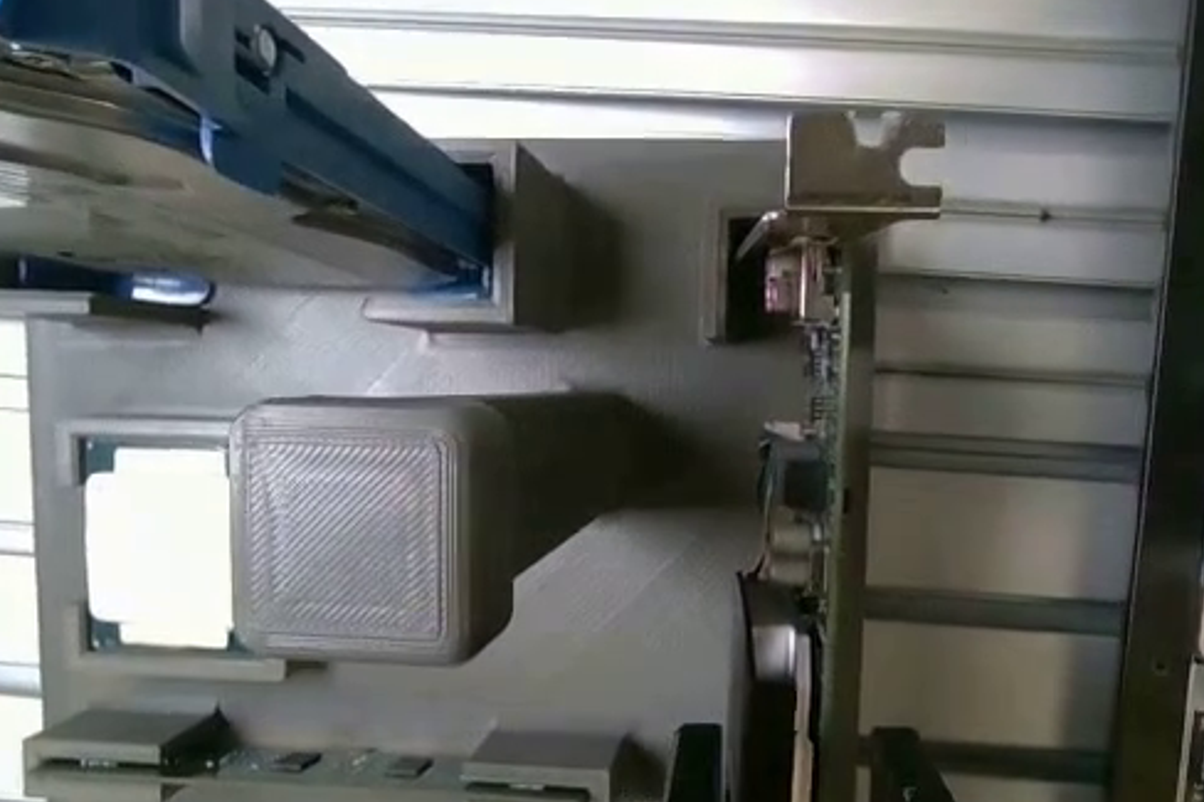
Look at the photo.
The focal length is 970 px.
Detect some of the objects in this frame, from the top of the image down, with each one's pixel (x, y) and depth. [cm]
1. gray plastic block: [539, 233], 21.6 cm
2. gray plastic block: [366, 529], 10.3 cm
3. gray plastic block: [114, 736], 23.6 cm

